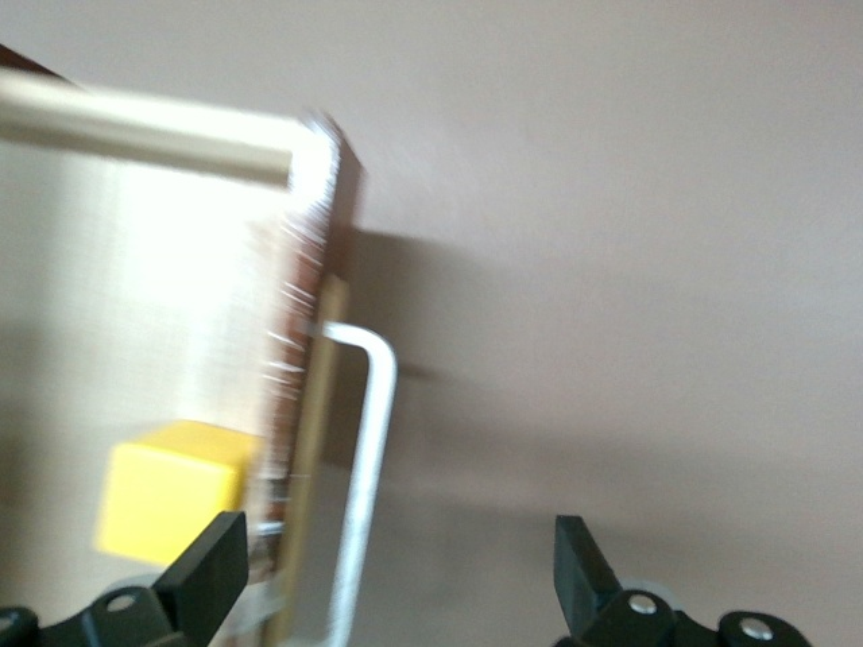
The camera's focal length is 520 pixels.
- Would a ruler show the yellow block seen at column 169, row 488 as wider than 110 millimeters?
- No
- what depth is the yellow block seen at column 169, row 488 at
- 224 millimeters.
